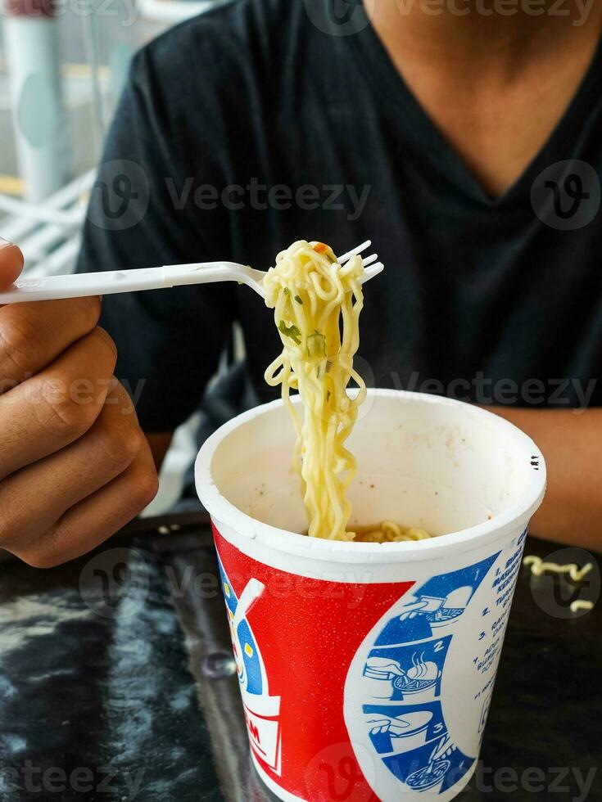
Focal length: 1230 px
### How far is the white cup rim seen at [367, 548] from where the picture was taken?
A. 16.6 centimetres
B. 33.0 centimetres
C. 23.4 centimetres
B. 33.0 centimetres

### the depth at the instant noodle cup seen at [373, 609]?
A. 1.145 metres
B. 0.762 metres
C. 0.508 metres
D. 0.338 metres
D. 0.338 metres

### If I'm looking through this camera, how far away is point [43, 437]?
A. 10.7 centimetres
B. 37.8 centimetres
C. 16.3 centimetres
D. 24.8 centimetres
B. 37.8 centimetres

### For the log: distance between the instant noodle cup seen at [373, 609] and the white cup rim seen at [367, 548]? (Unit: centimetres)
1.9 centimetres

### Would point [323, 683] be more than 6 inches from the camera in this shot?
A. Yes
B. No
A. Yes

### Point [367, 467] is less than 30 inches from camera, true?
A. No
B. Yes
B. Yes

